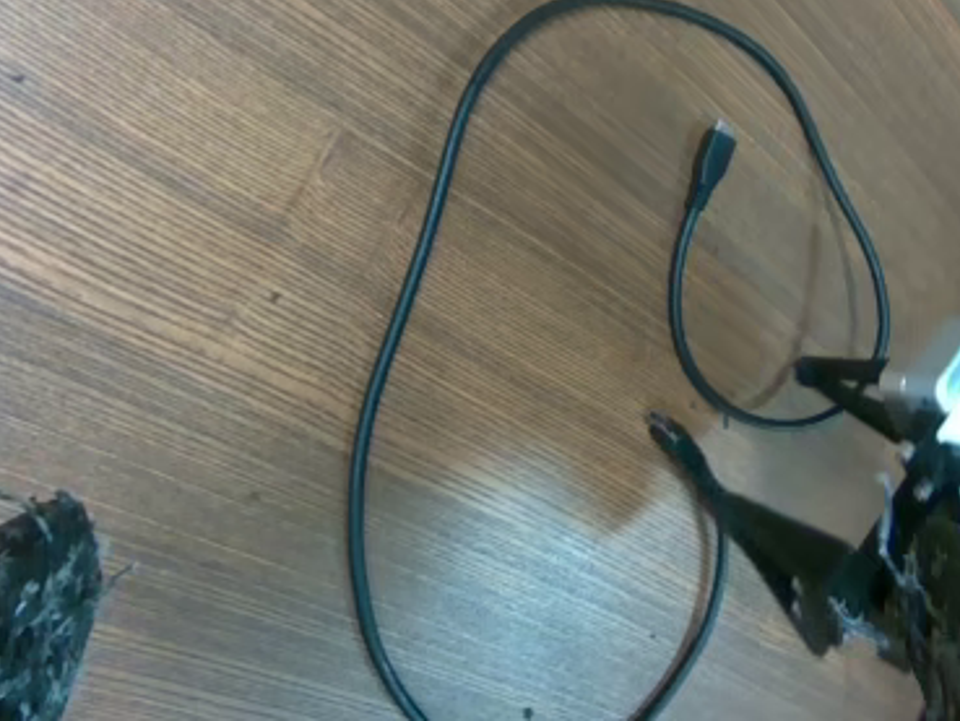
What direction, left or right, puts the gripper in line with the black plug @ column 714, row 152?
right
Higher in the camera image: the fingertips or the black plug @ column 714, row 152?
the black plug @ column 714, row 152
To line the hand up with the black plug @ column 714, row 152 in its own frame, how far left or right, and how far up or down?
right 9.7 cm and down 6.1 cm
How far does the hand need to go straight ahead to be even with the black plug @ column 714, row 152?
31.3 cm
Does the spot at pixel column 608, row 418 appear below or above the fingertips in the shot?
above
